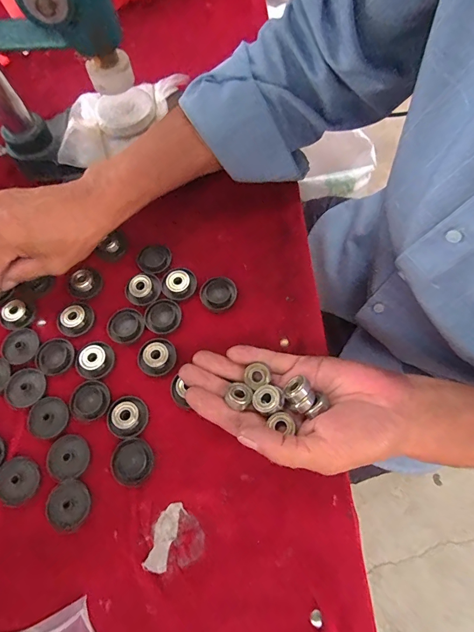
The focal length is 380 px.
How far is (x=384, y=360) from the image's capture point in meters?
0.452

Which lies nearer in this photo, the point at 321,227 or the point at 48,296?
the point at 48,296

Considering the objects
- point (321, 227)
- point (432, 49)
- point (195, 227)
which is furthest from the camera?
point (321, 227)

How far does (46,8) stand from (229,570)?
16.72 inches

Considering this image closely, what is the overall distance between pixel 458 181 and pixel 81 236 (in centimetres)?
29.4

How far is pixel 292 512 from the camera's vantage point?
0.289m

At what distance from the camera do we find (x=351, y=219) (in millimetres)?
562

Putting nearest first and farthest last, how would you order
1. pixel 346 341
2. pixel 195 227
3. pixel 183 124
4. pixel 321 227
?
pixel 183 124 → pixel 195 227 → pixel 346 341 → pixel 321 227

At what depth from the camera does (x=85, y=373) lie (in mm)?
327

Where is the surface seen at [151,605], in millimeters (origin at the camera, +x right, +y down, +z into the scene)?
(-60, 203, 265)

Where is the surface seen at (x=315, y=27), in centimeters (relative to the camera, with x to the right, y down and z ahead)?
(6.1, -22.1, 29.0)

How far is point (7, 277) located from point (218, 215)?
207 mm

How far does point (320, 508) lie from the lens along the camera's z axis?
28.8cm

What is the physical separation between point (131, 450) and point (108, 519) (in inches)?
1.97

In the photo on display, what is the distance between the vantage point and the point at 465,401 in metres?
0.269

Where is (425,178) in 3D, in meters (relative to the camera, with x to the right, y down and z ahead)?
(0.148, -0.108, 0.297)

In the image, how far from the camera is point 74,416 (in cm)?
31.1

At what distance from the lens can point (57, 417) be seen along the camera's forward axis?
1.027 feet

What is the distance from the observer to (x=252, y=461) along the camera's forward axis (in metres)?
0.299

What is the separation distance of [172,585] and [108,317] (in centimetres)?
21.8

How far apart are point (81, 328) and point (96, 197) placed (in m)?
0.116

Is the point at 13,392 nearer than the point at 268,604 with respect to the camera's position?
No

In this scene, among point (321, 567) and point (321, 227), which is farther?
point (321, 227)
